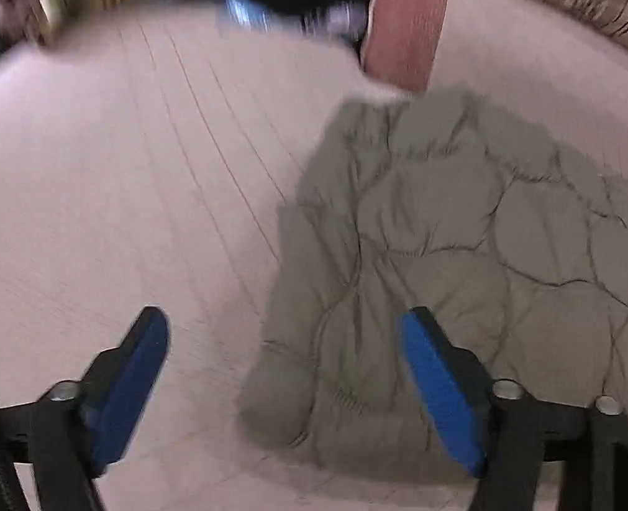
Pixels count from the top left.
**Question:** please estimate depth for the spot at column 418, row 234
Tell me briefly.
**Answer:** It's 8.3 inches away.

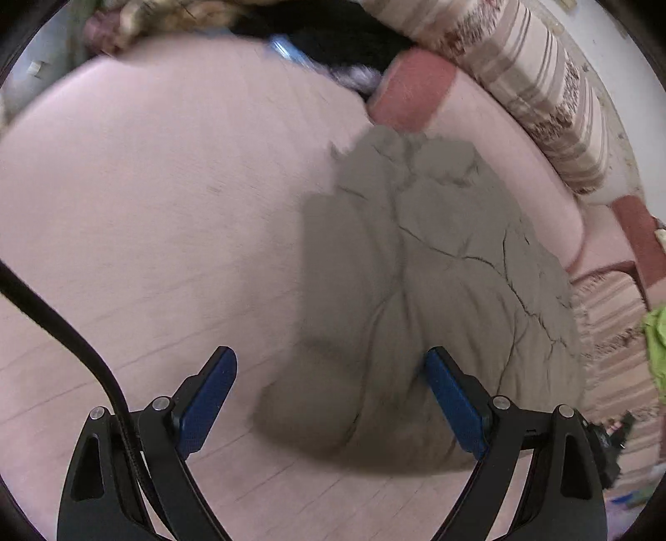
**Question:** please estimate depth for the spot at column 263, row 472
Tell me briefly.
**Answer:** It's 4.7 inches away.

